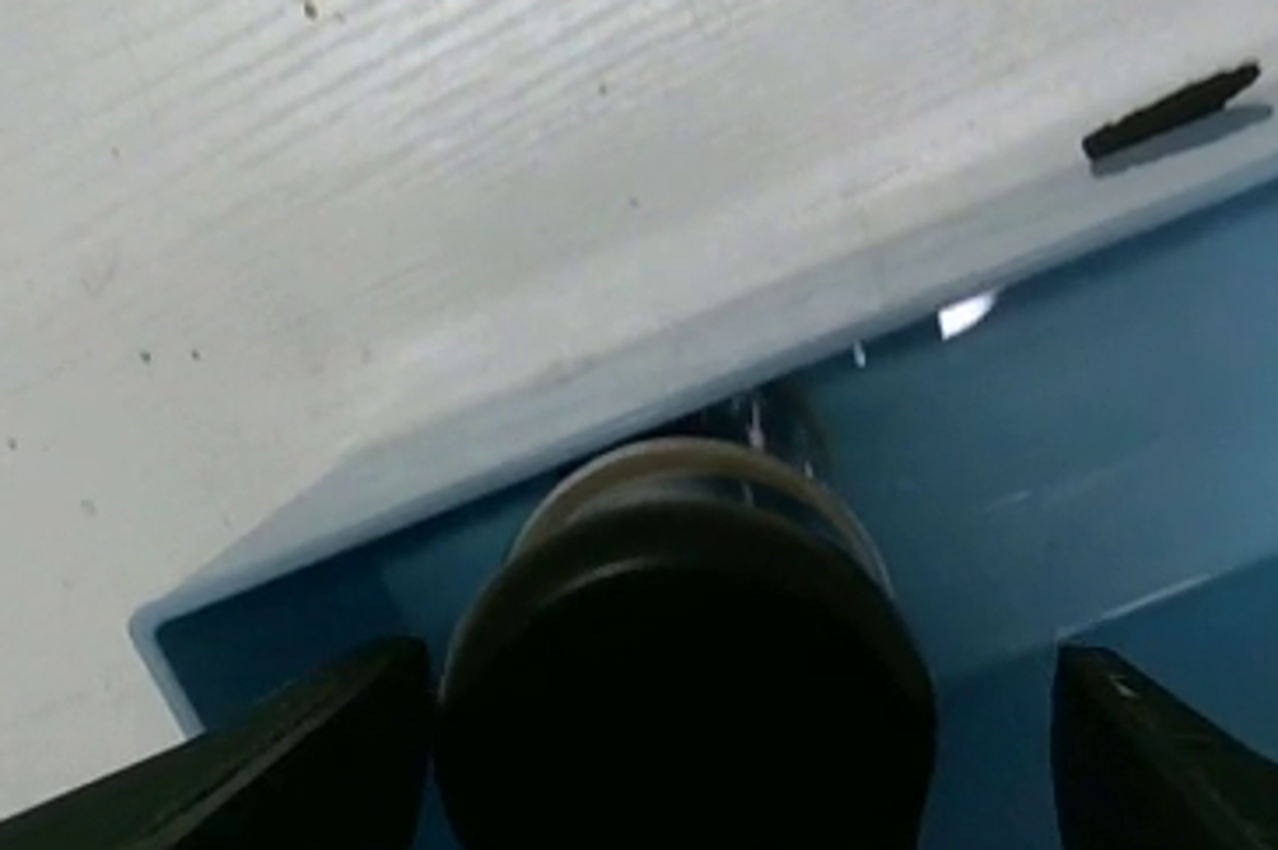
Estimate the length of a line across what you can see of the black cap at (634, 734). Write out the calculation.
Physical size ≈ 4.3 cm
Endpoints: (439, 734), (933, 734)
Size in pixels = 933 - 439 = 494 px
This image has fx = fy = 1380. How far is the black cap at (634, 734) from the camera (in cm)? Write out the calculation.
Depth = focal length · physical size / size in pixels = 1380 · 4.3 / 494 = 12.0 cm
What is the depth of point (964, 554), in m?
0.22
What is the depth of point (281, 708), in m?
0.12
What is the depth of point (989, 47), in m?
0.20
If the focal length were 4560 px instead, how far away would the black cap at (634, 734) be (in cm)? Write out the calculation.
Depth = focal length · physical size / size in pixels = 4560 · 4.3 / 494 = 39.7 cm
